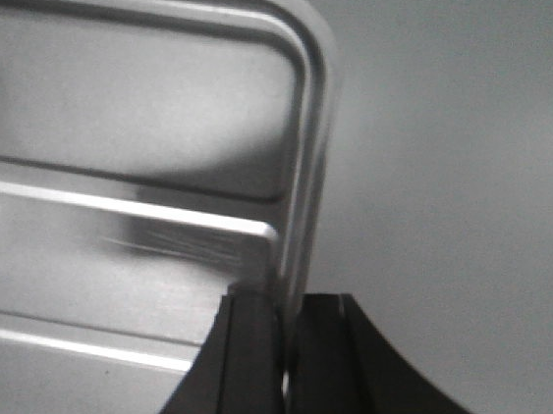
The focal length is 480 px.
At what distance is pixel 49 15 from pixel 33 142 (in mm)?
35

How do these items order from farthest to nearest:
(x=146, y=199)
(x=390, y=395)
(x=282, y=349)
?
(x=146, y=199) > (x=282, y=349) > (x=390, y=395)

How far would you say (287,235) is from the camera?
13.5 cm

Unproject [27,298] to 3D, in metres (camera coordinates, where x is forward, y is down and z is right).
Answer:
(0.150, 0.028, -0.075)

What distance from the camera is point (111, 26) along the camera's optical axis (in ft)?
0.420

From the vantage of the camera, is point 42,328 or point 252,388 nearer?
point 252,388

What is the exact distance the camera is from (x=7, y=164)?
141mm

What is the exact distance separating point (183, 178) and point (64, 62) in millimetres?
44

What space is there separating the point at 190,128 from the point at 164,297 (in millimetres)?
52

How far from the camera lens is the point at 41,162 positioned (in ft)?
0.461

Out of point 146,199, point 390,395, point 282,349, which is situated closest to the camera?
point 390,395

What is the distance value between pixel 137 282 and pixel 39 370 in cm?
4.4

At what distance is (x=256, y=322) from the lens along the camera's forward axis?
0.330 feet

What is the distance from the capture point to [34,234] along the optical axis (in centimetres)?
14.5

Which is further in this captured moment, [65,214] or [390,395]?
[65,214]

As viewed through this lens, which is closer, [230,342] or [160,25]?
[230,342]

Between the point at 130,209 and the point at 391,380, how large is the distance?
0.094 m

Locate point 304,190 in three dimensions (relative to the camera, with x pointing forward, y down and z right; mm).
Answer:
(133, -4, 8)

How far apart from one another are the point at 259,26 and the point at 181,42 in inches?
0.86

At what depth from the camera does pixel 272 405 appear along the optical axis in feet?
0.248

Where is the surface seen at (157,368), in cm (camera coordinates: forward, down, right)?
(15.5, 5.1, -3.7)

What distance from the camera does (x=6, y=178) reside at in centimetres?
14.2

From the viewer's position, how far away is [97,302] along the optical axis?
150 mm
